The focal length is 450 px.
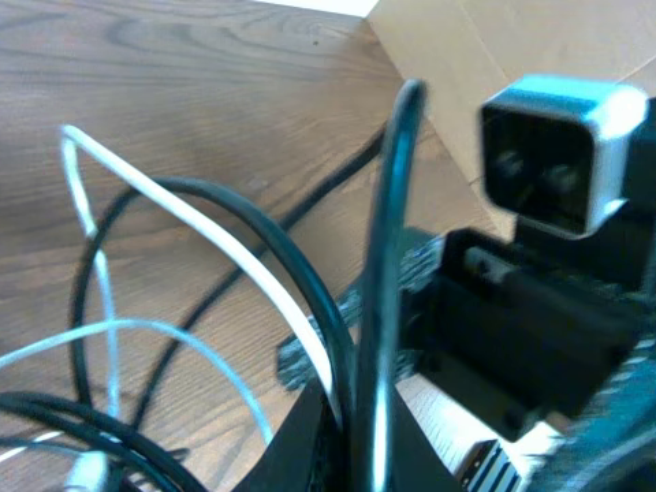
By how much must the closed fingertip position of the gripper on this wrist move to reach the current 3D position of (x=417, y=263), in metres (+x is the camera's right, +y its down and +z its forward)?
(0.030, -0.027, 0.071)

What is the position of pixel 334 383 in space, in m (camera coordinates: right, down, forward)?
(0.001, 0.026, 0.085)

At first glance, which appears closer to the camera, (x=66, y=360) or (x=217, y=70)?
(x=66, y=360)

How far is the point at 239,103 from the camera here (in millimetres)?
586

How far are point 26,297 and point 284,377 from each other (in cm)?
30.2

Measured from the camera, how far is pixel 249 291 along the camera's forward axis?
1.547 ft

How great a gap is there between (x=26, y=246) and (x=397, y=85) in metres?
0.702

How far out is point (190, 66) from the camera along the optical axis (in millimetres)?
562

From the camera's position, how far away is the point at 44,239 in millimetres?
379

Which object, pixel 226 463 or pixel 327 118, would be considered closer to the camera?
pixel 226 463

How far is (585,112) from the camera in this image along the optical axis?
0.116 meters

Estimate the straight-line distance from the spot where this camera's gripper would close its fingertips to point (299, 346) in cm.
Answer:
5.0

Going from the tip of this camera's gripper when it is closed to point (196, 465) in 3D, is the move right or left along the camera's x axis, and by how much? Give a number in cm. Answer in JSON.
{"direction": "left", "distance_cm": 11.3}

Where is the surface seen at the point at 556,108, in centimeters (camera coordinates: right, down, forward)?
(6.5, -3.9, 12.2)

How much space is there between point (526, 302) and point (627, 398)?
51 mm

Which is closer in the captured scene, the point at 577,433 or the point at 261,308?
the point at 577,433

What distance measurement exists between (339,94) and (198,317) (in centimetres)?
46.3

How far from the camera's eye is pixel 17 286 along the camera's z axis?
0.353 meters

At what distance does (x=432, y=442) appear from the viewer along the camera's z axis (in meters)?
0.529

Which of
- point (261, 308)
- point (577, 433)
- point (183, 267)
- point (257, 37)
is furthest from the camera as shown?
point (257, 37)

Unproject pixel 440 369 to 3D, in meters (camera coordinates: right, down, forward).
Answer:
(0.048, 0.053, 0.187)

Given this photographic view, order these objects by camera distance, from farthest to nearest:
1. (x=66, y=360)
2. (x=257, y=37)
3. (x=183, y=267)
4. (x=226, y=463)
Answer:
(x=257, y=37) > (x=183, y=267) > (x=226, y=463) > (x=66, y=360)

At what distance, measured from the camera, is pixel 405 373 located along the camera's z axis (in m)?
0.191

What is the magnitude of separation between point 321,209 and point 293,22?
36.3 cm

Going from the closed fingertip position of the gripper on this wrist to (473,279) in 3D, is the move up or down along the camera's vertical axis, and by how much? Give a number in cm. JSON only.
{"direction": "up", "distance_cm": 2.0}

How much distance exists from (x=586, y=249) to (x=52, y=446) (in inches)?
14.28

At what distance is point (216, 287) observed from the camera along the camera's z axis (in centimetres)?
45.0
